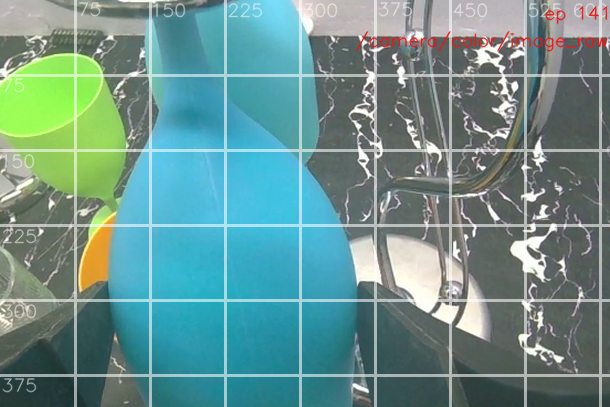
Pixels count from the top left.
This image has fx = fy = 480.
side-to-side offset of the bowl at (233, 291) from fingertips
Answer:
Right: 0.5 cm
